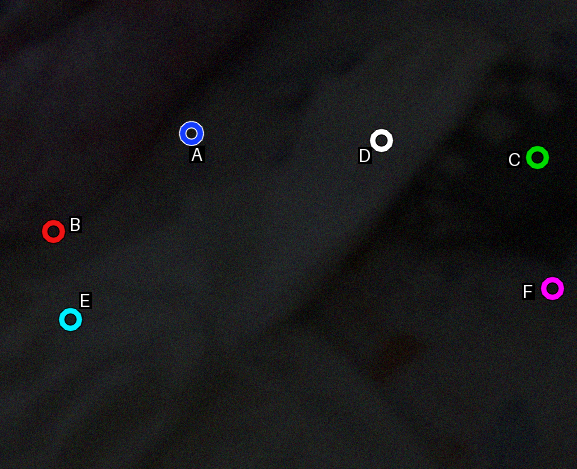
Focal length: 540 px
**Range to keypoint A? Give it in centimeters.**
Somewhere near 82.6 centimetres.

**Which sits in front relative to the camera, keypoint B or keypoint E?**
The nearer one is keypoint E.

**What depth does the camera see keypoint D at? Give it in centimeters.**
57.0 centimetres or so.

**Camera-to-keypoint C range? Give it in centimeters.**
Keypoint C sits about 52.7 centimetres away.

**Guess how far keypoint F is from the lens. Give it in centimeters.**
It's roughly 49.3 centimetres from the lens.

